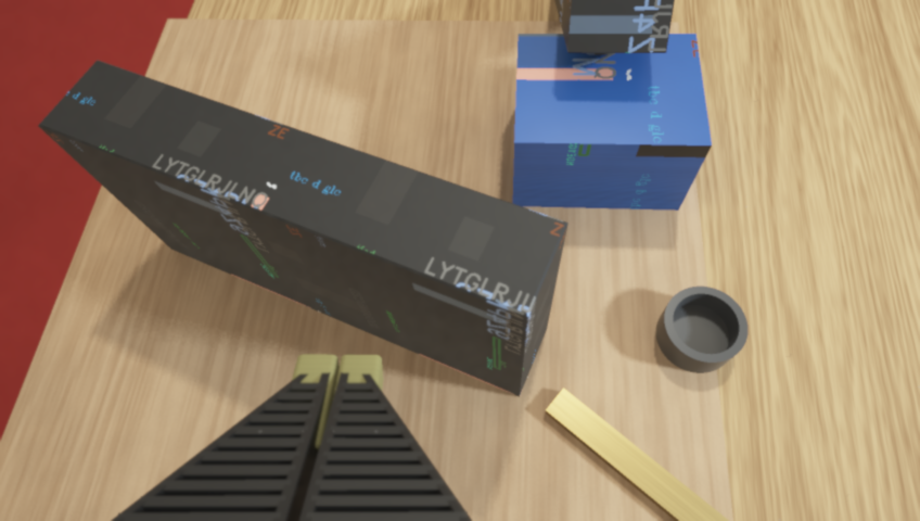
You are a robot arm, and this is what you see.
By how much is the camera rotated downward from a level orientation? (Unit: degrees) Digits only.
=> 64
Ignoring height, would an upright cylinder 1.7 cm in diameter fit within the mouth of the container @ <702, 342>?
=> Yep.
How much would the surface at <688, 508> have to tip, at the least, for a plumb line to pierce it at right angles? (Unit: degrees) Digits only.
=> 0
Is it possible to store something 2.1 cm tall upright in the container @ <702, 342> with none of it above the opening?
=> Nope.
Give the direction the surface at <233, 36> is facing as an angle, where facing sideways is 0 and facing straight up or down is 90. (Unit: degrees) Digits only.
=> 90
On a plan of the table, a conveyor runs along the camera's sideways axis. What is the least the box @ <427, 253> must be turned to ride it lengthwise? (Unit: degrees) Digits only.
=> 24
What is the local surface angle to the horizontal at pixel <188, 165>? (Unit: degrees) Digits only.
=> 0
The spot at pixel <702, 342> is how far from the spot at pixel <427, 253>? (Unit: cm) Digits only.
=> 16.1
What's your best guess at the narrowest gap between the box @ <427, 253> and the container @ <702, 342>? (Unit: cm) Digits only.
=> 5.4
